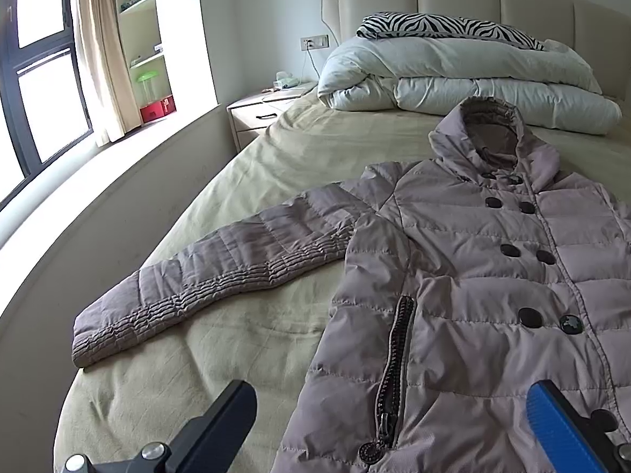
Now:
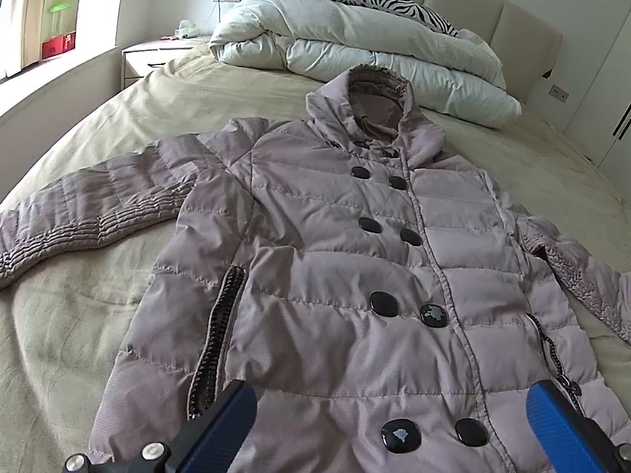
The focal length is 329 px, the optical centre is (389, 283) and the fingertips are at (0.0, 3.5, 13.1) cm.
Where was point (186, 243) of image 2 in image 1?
[360, 280]
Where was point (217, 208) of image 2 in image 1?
[380, 248]
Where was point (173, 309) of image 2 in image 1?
[358, 333]
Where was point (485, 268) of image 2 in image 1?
[611, 278]
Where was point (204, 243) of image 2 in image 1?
[376, 279]
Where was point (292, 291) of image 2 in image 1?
[455, 312]
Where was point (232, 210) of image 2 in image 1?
[394, 249]
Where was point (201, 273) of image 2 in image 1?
[377, 303]
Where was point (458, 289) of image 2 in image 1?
[590, 300]
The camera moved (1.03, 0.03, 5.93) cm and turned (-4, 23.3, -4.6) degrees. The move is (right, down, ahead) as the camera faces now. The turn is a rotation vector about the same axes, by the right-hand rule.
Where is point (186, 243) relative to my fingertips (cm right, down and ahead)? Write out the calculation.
Match in image 1: (360, 280)
Lens distortion: too large to triangulate
Estimated depth ≈ 23.1 cm
Right of the camera ≈ -16.6 cm
Down from the camera ≈ -3.3 cm
From the fingertips = (right, down, depth) − fingertips = (-16.6, -3.3, 23.1) − (0.0, 3.5, 13.1) = (-16.6, -6.8, 10.0) cm
Would closing now pinch that exact spot? no
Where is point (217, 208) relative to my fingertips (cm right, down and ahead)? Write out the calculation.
Match in image 1: (380, 248)
Lens distortion: too large to triangulate
Estimated depth ≈ 26.5 cm
Right of the camera ≈ -15.7 cm
Down from the camera ≈ -6.9 cm
From the fingertips = (right, down, depth) − fingertips = (-15.7, -6.9, 26.5) − (0.0, 3.5, 13.1) = (-15.7, -10.4, 13.4) cm
Would closing now pinch that exact spot? no
